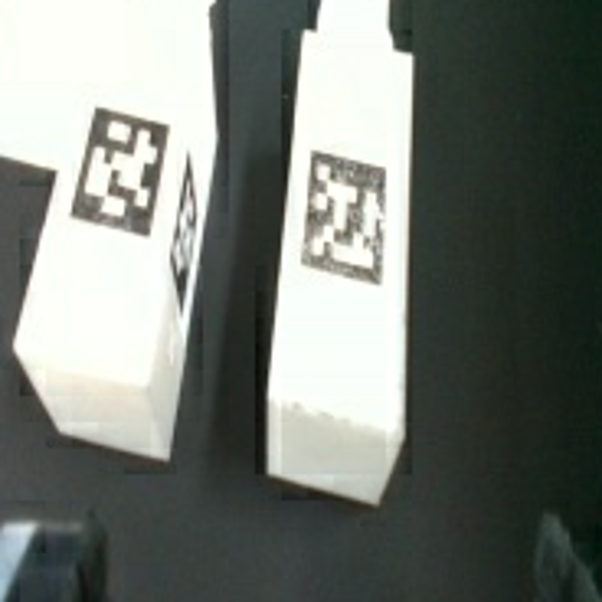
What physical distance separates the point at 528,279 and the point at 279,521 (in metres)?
0.085

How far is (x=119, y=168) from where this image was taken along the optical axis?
0.123m

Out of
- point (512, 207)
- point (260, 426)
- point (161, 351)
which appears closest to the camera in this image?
point (161, 351)

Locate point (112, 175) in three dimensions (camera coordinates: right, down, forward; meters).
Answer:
(-0.045, -0.017, 0.123)

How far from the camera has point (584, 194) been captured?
0.167m

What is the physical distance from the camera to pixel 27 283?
0.146 meters

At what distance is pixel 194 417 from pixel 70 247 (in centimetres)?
4.1

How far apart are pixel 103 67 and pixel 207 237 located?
0.040 m

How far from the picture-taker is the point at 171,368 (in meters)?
0.130

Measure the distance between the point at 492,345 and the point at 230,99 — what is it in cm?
9.1

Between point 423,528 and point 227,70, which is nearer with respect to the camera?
point 423,528

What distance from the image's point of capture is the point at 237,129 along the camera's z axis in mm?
165

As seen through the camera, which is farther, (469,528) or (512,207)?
(512,207)

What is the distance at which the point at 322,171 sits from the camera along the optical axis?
12.7 centimetres

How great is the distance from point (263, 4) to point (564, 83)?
104 millimetres

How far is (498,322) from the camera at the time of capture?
6.03 inches

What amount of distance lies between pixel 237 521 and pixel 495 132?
109mm

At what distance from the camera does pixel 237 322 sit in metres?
0.148

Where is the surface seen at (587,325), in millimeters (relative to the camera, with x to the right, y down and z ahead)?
(84, 4, 155)

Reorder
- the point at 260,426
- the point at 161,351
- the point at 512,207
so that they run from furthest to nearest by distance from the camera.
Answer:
the point at 512,207 → the point at 260,426 → the point at 161,351

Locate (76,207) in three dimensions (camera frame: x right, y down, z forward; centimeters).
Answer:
(-5.2, -1.2, 12.0)

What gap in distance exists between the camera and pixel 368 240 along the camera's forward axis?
0.123 m
